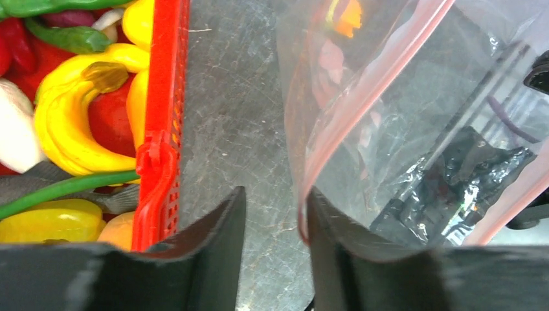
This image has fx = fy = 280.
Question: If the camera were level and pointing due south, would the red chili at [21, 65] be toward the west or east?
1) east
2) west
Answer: 1

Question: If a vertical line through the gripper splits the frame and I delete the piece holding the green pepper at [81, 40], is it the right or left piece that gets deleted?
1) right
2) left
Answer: 2

